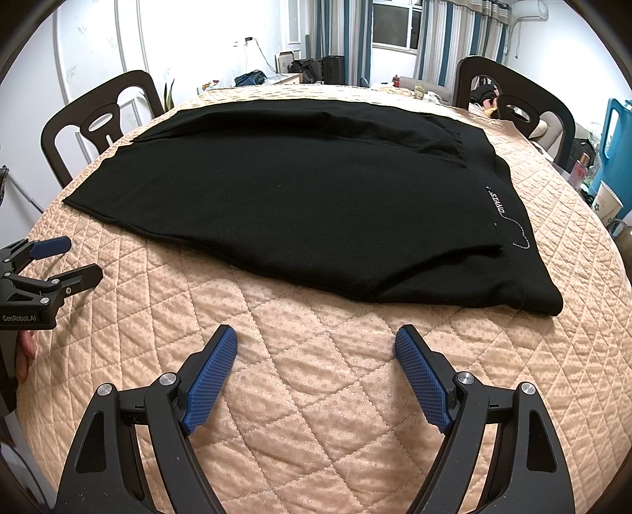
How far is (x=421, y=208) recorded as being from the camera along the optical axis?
16.1 cm

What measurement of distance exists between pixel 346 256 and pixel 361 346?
0.050 metres

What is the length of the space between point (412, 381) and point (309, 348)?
5.2 centimetres

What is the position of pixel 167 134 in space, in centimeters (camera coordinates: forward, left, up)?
(29.2, 23.1, 20.5)

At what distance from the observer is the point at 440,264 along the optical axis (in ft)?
0.434

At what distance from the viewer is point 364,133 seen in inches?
9.35

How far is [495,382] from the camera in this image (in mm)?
94

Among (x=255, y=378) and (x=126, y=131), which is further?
(x=126, y=131)

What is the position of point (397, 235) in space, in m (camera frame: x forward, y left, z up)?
(0.144, -0.052, 0.018)

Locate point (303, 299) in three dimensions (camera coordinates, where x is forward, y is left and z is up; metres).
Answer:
(0.131, 0.006, -0.019)

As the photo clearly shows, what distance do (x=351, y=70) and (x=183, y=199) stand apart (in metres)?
4.203

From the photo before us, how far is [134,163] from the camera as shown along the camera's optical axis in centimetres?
25.1

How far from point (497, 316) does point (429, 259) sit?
2.38 inches

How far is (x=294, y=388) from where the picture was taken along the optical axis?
0.102 m

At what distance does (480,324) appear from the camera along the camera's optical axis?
0.381 feet

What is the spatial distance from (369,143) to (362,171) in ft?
0.202

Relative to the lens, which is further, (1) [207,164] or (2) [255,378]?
(1) [207,164]

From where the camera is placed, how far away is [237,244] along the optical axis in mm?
143

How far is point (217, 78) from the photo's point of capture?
159.4cm

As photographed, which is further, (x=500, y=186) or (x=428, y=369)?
(x=500, y=186)

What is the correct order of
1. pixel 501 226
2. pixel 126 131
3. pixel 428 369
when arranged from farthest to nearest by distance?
pixel 126 131 > pixel 501 226 > pixel 428 369

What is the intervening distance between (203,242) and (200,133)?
22.9 cm

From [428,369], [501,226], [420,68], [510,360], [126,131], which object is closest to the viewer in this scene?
[428,369]
